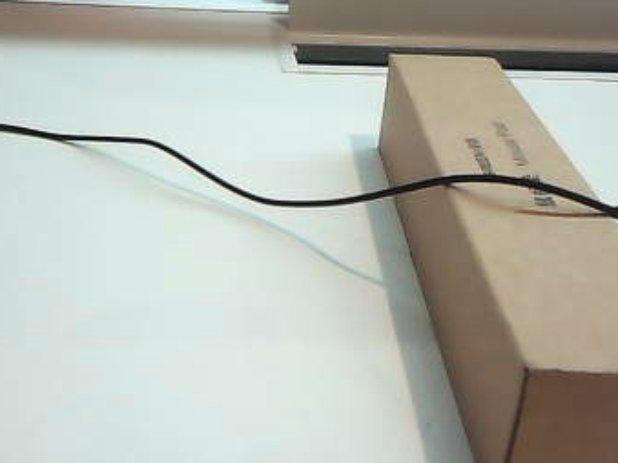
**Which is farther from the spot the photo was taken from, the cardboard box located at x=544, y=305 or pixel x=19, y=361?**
Pixel x=19, y=361 is more distant.

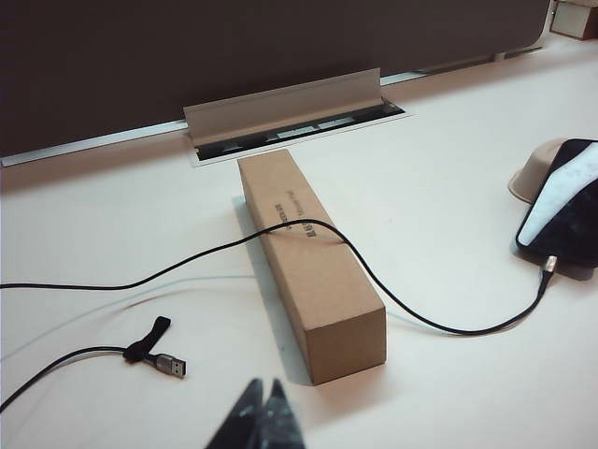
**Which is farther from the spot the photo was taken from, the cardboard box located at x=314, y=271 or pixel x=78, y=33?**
Pixel x=78, y=33 is more distant.

